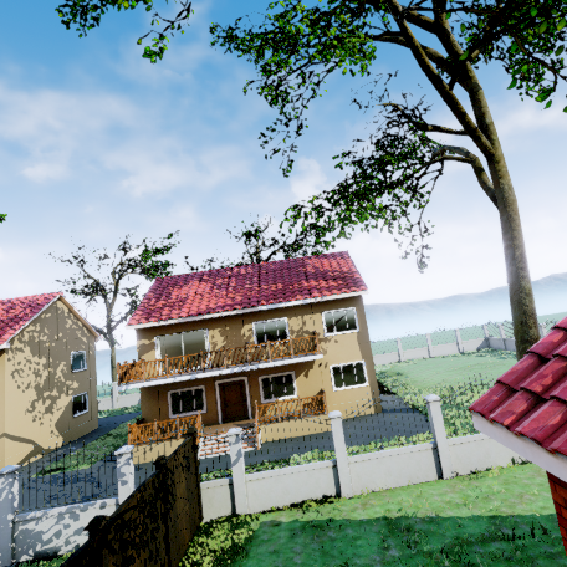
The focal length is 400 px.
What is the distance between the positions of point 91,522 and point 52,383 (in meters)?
24.0

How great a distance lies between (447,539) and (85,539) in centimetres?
1013

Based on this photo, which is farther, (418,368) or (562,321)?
(418,368)

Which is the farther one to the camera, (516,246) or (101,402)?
(101,402)

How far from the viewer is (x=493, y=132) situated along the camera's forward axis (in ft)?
60.5

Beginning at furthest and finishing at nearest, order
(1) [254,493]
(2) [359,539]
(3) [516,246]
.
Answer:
(3) [516,246], (1) [254,493], (2) [359,539]

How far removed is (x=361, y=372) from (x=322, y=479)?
10684 millimetres

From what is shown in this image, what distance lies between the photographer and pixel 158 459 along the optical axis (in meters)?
9.97

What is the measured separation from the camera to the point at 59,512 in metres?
12.9

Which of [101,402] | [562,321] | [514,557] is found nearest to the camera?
[562,321]

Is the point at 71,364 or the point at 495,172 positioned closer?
the point at 495,172

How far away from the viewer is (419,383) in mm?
27908

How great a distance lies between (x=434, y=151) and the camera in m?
26.3

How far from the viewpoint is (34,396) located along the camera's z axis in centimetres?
2583

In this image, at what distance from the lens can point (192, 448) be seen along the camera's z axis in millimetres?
12509

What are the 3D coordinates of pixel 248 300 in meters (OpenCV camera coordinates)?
(-1.96, 0.86, 23.45)

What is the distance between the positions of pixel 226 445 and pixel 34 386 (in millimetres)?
13713

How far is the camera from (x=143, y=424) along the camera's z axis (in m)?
21.1

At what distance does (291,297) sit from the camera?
75.2 feet

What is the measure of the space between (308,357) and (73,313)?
65.6ft

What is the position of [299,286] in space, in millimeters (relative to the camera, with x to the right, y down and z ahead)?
(1023, 88, 24138)

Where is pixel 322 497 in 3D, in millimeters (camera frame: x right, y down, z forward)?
(1233, 6323, 12516)

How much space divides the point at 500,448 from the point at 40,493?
737 inches
